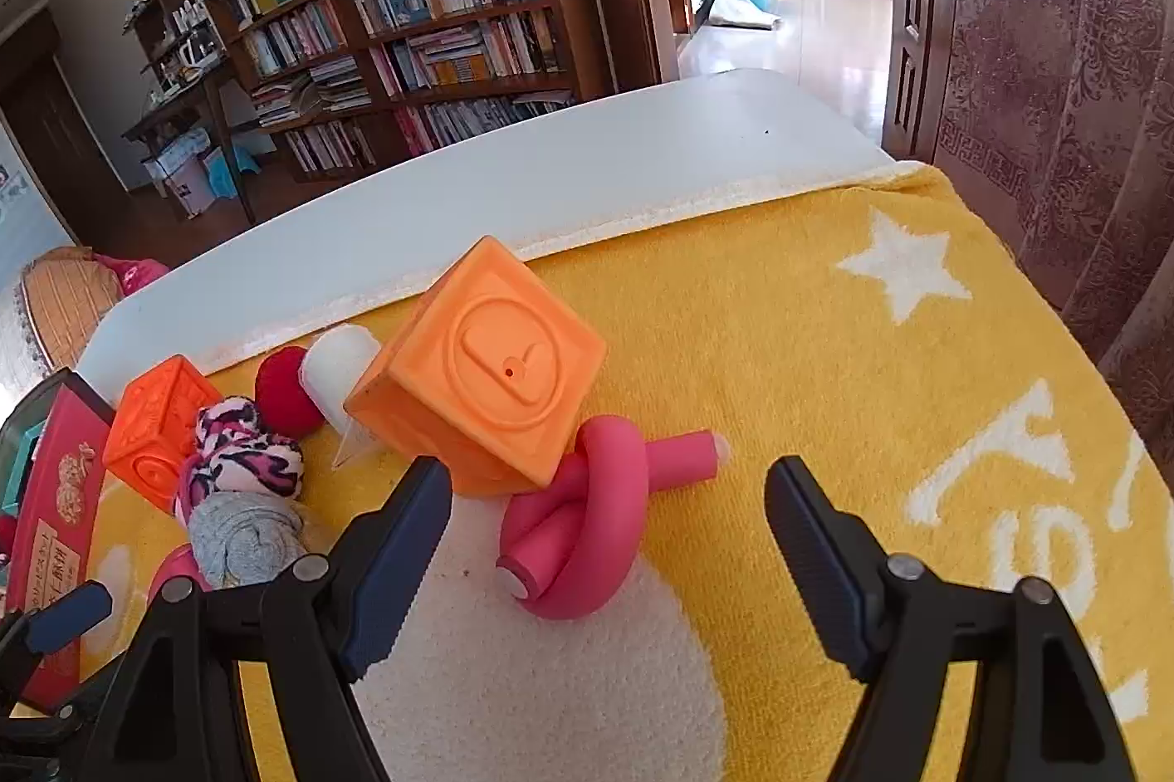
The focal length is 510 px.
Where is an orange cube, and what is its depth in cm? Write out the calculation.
Location: (485, 378)
Endpoints: (410, 317), (568, 442)
Apparent size = √((568 - 410)² + (442 - 317)²) = 201 px
Actual size ≈ 5.6 cm
Distance = focal length × actual size / apparent size = 510 × 5.6 / 201 = 14.2 cm
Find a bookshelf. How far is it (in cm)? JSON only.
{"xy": [374, 115], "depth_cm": 169.8}
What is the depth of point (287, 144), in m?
1.947
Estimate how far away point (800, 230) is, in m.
0.221
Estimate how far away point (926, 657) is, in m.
0.052
